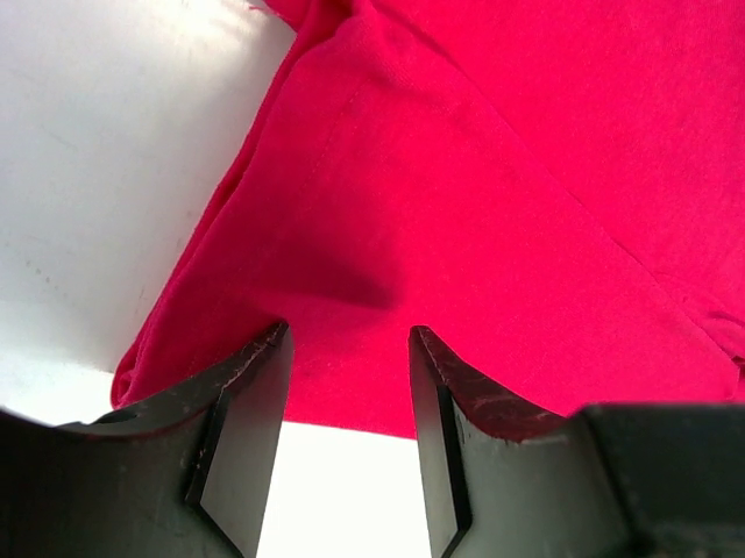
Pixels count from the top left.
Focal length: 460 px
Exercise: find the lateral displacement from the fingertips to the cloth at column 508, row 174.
It's 0.052 metres to the right.
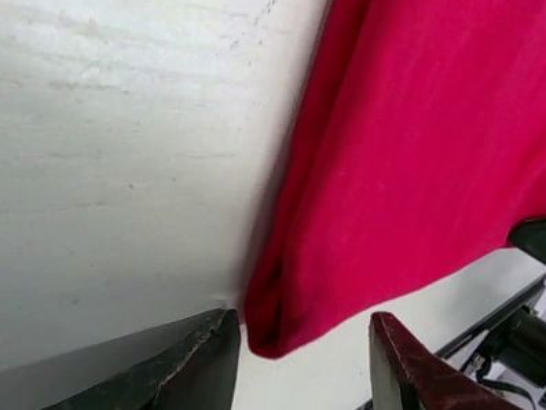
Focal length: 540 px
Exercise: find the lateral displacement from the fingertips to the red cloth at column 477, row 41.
It's 0.050 metres to the right.
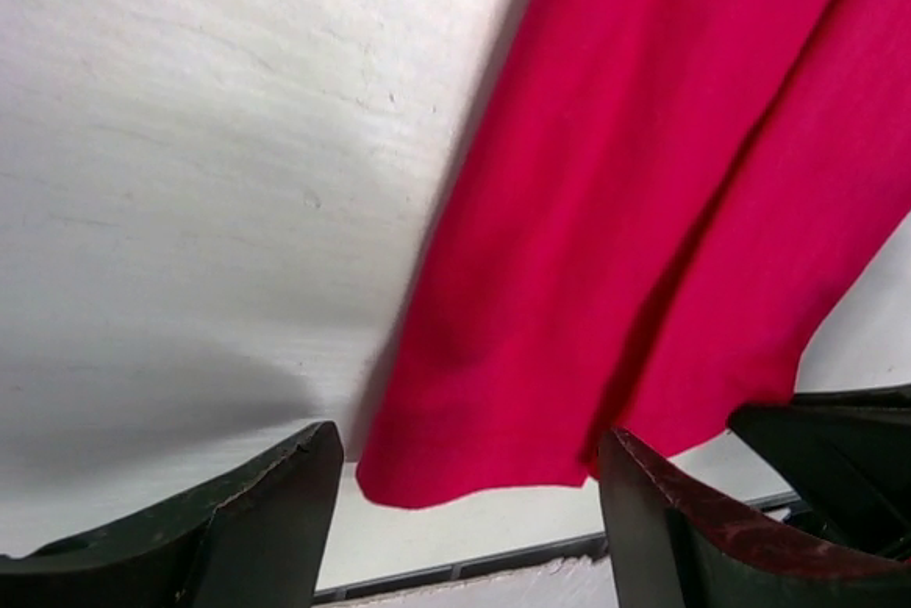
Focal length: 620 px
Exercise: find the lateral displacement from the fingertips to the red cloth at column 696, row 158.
It's 0.061 metres to the right.
